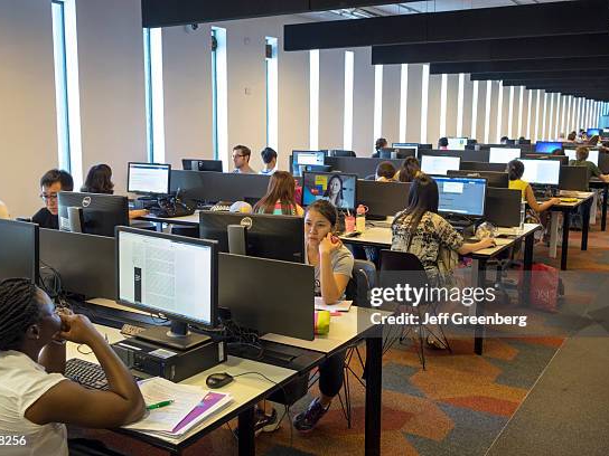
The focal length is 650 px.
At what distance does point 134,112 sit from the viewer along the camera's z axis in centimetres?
751

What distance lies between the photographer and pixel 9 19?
6.04 m

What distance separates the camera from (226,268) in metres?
2.40

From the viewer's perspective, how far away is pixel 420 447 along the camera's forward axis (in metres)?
3.06

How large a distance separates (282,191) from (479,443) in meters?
1.83

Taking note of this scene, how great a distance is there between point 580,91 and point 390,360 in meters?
21.0

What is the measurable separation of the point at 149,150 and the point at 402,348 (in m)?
4.72

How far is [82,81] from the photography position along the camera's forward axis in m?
6.83

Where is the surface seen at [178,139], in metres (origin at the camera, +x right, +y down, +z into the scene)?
(-1.61, -1.14, 8.28)

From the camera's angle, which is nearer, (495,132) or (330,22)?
(330,22)

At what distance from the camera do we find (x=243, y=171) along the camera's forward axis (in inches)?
292

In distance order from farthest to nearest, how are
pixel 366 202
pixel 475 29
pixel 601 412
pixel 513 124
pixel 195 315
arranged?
pixel 513 124 > pixel 475 29 > pixel 366 202 > pixel 601 412 > pixel 195 315

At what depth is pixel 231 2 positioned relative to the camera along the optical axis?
625cm

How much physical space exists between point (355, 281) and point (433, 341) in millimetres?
1359

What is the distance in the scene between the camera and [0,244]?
2.81 metres

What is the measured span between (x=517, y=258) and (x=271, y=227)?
4.56 metres

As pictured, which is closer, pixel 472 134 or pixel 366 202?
pixel 366 202

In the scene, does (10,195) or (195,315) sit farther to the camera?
(10,195)

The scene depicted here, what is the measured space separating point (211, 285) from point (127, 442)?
1.41 m

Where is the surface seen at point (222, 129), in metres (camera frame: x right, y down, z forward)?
(-1.18, -1.42, 9.28)

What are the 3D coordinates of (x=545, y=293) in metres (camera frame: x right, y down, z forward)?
(1.93, 0.52, 5.22)

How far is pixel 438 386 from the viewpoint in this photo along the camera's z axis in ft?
12.4

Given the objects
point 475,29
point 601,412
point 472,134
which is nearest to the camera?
point 601,412
